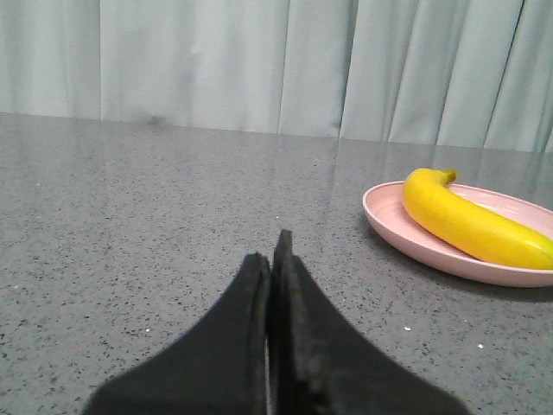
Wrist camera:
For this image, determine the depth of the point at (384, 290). 313 millimetres.
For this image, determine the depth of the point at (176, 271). 314 millimetres.
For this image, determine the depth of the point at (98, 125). 735 millimetres.
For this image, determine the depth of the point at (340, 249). 369 millimetres.
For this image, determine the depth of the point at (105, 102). 759 millimetres.
